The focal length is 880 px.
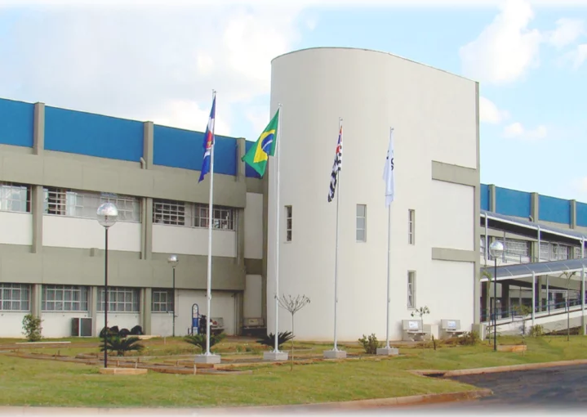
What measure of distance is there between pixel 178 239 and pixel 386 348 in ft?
59.5

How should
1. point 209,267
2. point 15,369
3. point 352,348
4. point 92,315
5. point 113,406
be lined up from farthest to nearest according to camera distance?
point 92,315, point 352,348, point 209,267, point 15,369, point 113,406

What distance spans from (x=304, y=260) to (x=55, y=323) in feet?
39.8

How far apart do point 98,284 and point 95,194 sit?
444 centimetres

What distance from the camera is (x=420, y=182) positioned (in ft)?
146

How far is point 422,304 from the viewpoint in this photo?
145 feet

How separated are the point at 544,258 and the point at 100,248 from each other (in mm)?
39942

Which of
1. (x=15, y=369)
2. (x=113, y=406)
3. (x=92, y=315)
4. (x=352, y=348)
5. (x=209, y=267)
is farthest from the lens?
(x=92, y=315)

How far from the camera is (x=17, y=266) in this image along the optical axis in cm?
3931

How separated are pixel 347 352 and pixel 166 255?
1606cm

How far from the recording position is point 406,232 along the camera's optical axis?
4325 centimetres

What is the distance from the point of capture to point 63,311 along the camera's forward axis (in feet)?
137

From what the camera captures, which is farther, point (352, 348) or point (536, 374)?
point (352, 348)

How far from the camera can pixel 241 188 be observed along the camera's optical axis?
49342mm

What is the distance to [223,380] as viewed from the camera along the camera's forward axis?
64.1ft

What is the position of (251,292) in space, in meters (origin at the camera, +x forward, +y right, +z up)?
(50.03, -2.43, -4.78)

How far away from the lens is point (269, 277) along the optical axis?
4428cm

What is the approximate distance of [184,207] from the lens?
4703cm

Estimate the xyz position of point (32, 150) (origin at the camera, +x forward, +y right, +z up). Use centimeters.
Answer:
(4065, -1213, 271)

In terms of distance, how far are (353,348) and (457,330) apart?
1178 cm

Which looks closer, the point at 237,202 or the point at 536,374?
the point at 536,374

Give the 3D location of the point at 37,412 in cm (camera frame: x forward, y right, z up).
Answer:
(1457, -427, -339)

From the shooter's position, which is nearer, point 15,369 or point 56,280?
point 15,369
